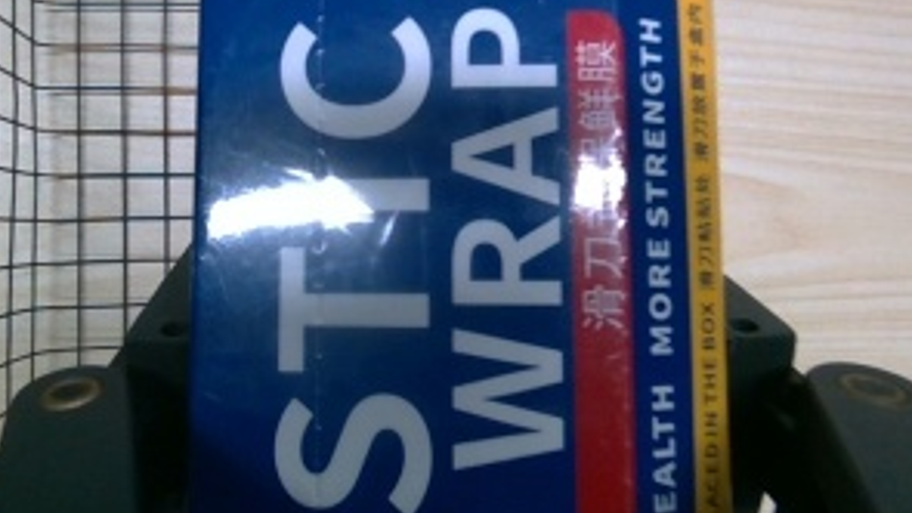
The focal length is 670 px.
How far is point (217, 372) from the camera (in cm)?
6.8
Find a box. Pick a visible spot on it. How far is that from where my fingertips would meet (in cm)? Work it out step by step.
Where the fingertips would meet: pixel (422, 270), depth ≈ 11.4 cm
Box: pixel (462, 434), depth ≈ 6.7 cm
Ahead = object depth - fingertip depth = 6.7 - 11.4 = -4.7 cm
Right of the fingertips ≈ 0.0 cm
Down from the fingertips ≈ 1.3 cm
Straight-line distance = √(ahead² + right² + down²) = √((-4.7)² + 0.0² + 1.3²) = 4.9 cm
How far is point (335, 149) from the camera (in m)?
0.069
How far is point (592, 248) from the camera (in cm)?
6.9
